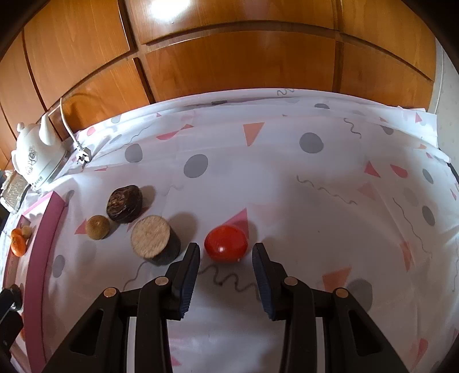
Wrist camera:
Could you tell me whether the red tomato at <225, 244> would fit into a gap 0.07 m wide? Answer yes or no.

Yes.

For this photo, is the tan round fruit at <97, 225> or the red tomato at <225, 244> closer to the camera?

The red tomato.

